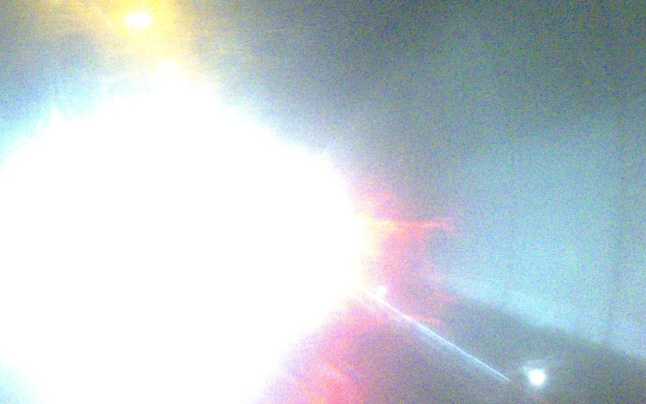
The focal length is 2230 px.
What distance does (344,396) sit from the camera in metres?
25.8

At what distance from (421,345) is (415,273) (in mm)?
830

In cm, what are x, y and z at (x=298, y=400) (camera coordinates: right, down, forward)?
(-29, 227, 2574)

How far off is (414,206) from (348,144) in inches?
41.4

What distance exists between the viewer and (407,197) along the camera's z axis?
26.0 metres

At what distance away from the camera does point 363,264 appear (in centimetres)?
2589

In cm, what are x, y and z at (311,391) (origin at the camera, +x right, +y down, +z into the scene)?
(-13, 217, 2573)

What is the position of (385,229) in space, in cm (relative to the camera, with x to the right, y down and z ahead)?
(72, 32, 2584)

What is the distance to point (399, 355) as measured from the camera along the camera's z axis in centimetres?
2586

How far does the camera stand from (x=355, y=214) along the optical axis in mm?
25744

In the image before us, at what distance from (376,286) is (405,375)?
1082 millimetres

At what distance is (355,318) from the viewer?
26008 millimetres

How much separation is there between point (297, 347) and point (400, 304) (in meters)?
1.29

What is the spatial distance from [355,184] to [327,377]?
7.34 ft

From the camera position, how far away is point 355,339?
25.8 meters

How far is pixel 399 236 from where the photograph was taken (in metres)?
25.9

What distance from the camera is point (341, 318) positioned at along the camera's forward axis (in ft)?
84.6

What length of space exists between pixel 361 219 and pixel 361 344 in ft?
4.72
